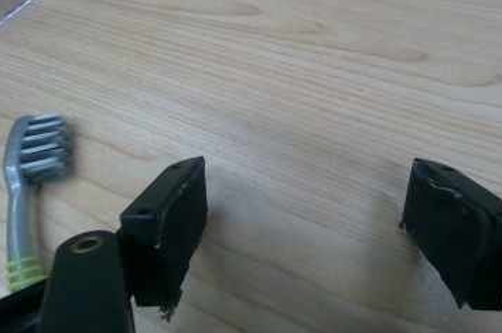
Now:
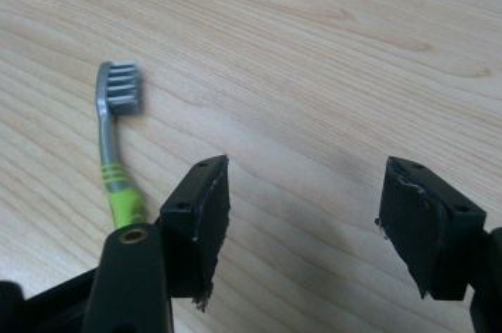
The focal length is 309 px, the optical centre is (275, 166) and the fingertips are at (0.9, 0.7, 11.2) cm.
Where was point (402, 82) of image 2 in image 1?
[399, 101]
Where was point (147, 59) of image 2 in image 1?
[82, 107]
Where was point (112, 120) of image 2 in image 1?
[31, 192]
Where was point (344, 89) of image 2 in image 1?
[329, 118]
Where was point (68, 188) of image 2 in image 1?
out of view
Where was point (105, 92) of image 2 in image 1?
[18, 157]
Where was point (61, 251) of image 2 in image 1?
out of view
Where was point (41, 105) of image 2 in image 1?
out of view
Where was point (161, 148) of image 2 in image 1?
[99, 222]
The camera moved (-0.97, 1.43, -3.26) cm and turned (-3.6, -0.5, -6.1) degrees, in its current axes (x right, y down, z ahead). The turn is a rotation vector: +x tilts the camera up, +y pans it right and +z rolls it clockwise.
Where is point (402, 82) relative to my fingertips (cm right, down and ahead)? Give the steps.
In image 1: (399, 101)
Lens distortion: small, but there's too little parallax to triangulate reliably
Depth by eye ≈ 15.9 cm
Right of the camera = (x - centre x) * depth / focal length = (402 - 275) * 15.9 / 309 = 6.5 cm
Down from the camera = (y - centre y) * depth / focal length = (82 - 166) * 15.9 / 309 = -4.3 cm
Offset = (right, down, depth) - fingertips = (6.5, -4.3, 15.9) - (0.9, 0.7, 11.2) = (5.6, -5.0, 4.7) cm
Between the fingers? no
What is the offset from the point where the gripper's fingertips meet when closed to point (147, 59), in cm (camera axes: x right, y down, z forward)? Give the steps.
In image 1: (82, 107)
Lens distortion: small
With the camera's turn undone = (82, 107) rotated by (3.6, 0.5, 6.1) degrees = (91, 67)
Shift in x = 91 - 147 = -56 px
Pixels from centre = 91 - 275 = -184 px
Depth = (focal length * move right - pixels from centre * move ahead) / shift = (309 * (-0.97) - (-184) * (-3.26)) / (-56) = (-299.73 - 599.84) / (-56) = -899.57 / (-56) = 16.1 cm
Right of the camera = (x - centre x) * depth / focal length = (147 - 275) * 16.1 / 309 = -6.7 cm
Down from the camera = (y - centre y) * depth / focal length = (59 - 166) * 16.1 / 309 = -5.6 cm
Offset = (right, down, depth) - fingertips = (-6.7, -5.6, 16.1) - (0.9, 0.7, 11.2) = (-7.6, -6.3, 4.9) cm
Between the fingers? no
